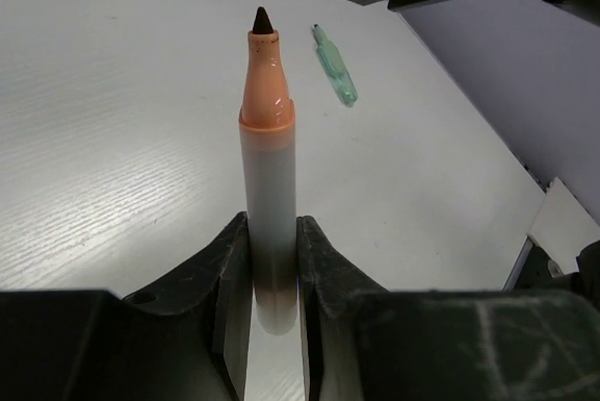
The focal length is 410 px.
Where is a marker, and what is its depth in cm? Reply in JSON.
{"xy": [266, 120], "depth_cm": 9.7}
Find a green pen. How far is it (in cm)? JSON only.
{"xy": [329, 56], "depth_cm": 48.6}
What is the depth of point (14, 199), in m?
0.255
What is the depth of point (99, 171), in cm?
29.1
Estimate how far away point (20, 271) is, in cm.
23.9
